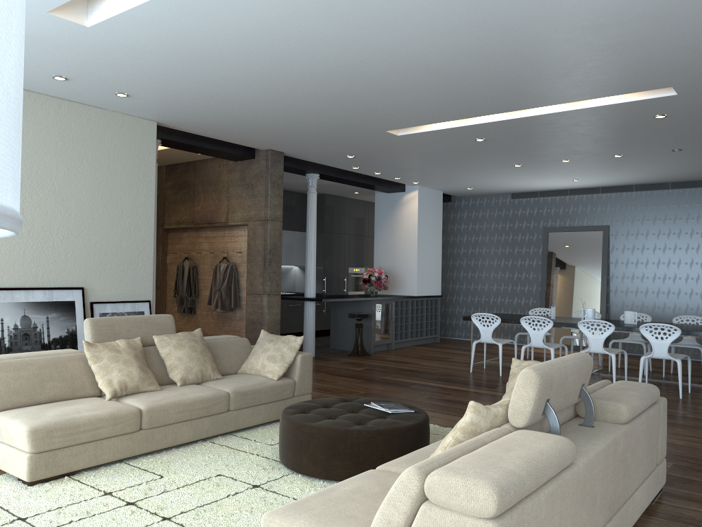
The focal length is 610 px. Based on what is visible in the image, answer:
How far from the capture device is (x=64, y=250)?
6.01 m

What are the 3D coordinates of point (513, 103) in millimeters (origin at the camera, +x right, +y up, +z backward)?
(1562, 1542, -5856)

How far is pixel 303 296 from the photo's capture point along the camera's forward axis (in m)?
9.94

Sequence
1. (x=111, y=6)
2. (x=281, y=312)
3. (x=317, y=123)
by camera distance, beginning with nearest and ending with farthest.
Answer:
(x=111, y=6) < (x=317, y=123) < (x=281, y=312)

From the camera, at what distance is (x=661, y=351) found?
6.93 meters

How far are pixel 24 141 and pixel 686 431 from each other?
656cm

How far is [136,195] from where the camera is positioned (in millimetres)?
6651

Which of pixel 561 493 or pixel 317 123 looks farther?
pixel 317 123

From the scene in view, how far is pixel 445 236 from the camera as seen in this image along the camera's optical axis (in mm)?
13002

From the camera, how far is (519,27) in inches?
160

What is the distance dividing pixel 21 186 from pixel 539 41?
4.71 m

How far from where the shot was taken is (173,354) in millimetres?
4976

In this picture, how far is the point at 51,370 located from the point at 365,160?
223 inches

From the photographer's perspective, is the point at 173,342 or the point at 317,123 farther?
the point at 317,123

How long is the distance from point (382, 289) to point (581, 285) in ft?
12.0

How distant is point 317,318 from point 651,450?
9377mm

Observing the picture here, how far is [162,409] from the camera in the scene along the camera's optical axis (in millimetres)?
4327

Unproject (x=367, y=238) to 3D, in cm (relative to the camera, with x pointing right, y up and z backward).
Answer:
(37, 57, -1389)

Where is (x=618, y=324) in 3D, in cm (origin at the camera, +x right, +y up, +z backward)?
(347, -79, -787)

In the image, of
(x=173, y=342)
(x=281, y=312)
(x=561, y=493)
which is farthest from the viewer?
(x=281, y=312)

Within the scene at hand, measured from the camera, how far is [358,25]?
410cm

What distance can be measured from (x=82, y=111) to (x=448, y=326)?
876cm

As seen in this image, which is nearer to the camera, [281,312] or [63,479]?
[63,479]
